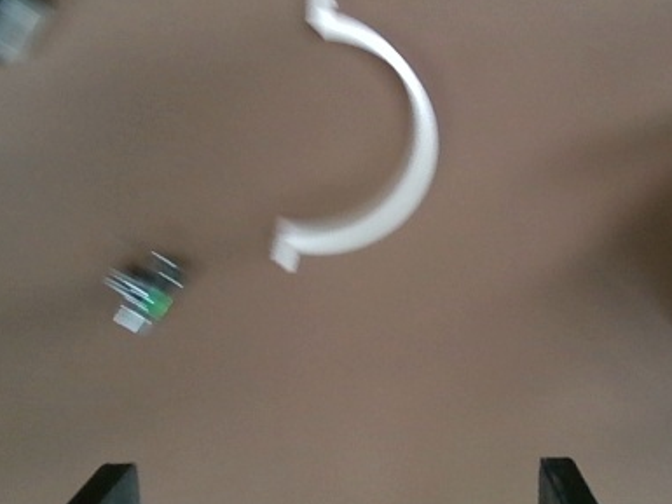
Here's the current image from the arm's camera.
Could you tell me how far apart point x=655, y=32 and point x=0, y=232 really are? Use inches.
Approximately 18.9 inches.

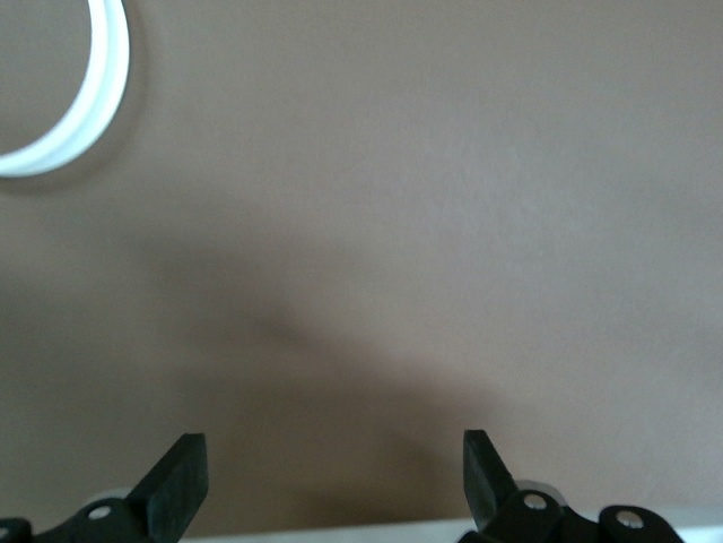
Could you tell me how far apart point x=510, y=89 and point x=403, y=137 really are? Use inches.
Approximately 2.7 inches.

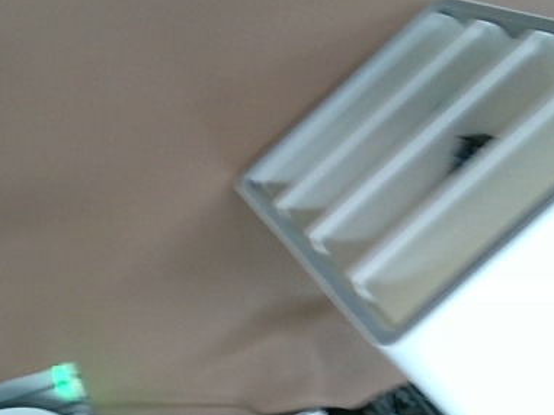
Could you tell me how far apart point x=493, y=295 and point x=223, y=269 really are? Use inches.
Approximately 13.7 inches.

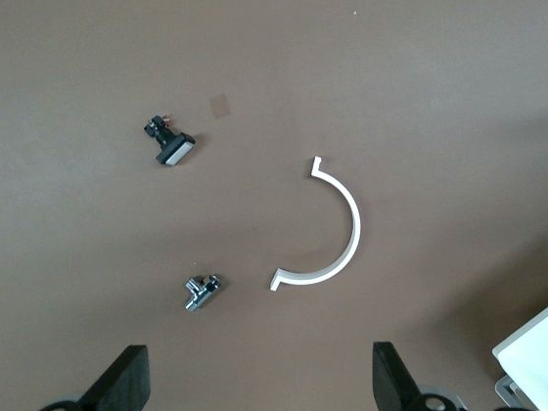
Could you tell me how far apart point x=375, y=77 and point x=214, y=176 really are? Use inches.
Approximately 10.0 inches.

